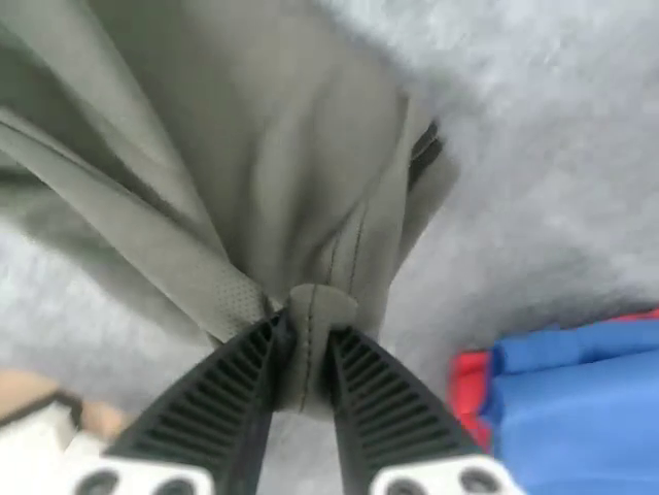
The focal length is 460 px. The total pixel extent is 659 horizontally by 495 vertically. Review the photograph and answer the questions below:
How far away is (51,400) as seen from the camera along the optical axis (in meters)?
0.254

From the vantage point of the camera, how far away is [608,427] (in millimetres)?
205

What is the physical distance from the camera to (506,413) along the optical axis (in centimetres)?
19.6

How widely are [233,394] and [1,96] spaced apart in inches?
6.29

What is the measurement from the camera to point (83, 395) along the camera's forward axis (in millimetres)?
252

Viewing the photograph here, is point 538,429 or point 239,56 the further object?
point 538,429

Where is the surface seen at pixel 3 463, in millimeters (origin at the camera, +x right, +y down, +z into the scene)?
(-183, 117, 250)

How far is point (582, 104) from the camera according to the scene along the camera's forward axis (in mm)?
192

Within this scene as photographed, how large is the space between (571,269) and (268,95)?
6.27 inches

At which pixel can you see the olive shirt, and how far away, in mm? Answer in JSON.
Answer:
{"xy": [310, 185], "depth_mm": 192}

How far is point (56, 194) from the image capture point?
0.640 ft

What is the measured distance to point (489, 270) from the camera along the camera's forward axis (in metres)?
0.221

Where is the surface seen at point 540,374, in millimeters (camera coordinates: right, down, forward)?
(85, 53, 197)

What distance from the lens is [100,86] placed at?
17.9 cm

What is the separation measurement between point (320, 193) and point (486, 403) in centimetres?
12.5

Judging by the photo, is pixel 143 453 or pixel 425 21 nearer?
pixel 143 453

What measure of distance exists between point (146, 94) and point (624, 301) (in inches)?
9.28

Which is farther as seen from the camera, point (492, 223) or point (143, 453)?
point (492, 223)
